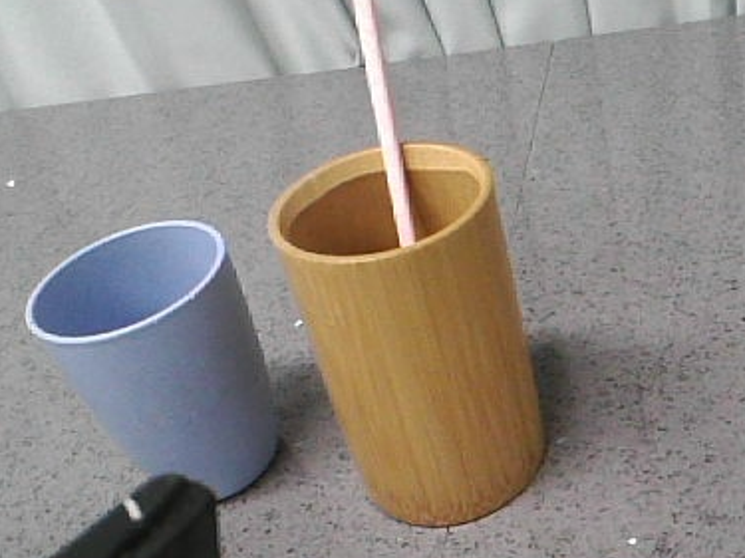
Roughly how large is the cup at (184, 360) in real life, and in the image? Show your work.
Real size ≈ 11.9 cm
Edge pixels: (95, 242), (265, 468)
Size in the image = √((265 − 95)² + (468 − 242)²) = 283 px
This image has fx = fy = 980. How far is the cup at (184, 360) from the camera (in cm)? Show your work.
Distance = focal length × real size ÷ size in the image = 980 × 11.9 ÷ 283 = 41.2 cm
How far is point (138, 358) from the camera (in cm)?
36.1
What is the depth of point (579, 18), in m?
0.762
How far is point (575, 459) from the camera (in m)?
0.404
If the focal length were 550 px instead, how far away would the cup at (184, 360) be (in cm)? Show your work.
Distance = focal length × real size ÷ size in the image = 550 × 11.9 ÷ 283 = 23.1 cm
